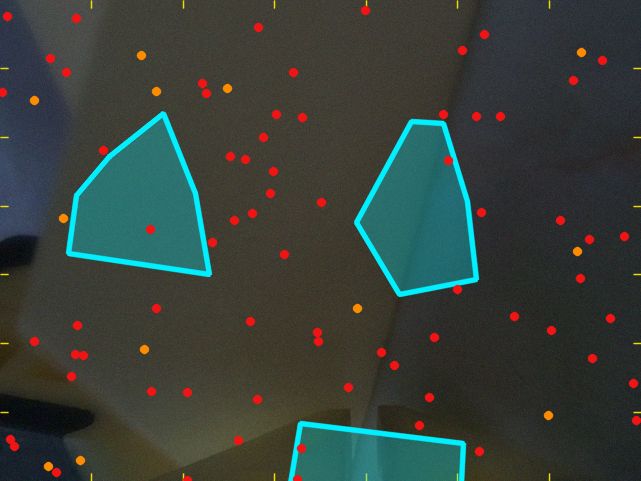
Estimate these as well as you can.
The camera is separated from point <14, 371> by 9.3 cm.
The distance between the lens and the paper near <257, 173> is 7.7 cm.
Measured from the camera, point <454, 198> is 7.0 cm away.
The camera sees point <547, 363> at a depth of 6.8 cm.
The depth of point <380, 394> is 10.0 cm.
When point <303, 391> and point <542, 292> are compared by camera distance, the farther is point <303, 391>.
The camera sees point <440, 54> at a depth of 6.3 cm.
